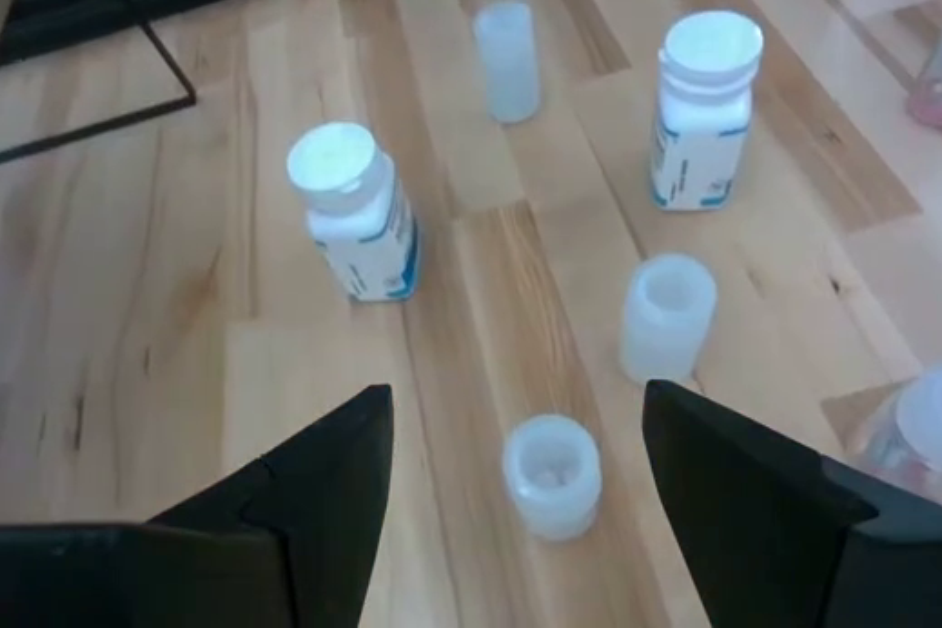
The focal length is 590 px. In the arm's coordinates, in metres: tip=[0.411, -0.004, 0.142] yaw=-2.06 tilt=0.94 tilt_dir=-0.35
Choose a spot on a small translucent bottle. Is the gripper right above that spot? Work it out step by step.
Small translucent bottle: pixel (668, 309)
Spot straight below the gripper: (550, 531)
Gap right in the image ≈ 0.049 m
Gap up in the image ≈ 0.072 m
Image right, in the arm's axes = (cos(yaw), sin(yaw)) = (cos(-2.06), sin(-2.06)) = (-0.470, -0.883)
Image up, in the arm's axes = (-sin(yaw), cos(yaw)) = (0.883, -0.470)
Move = gap right · image right + gap up · image up = 0.049 · (-0.470, -0.883) + 0.072 · (0.883, -0.470) = (0.041, -0.077) m
New position = tip + move = (0.411, -0.004) + (0.041, -0.077) = (0.452, -0.081) m
Distance to move = √(0.041² + (-0.077)²) = 0.087 m
Lined up (within 0.02 m)? 0.087 ≥ 0.02, so no
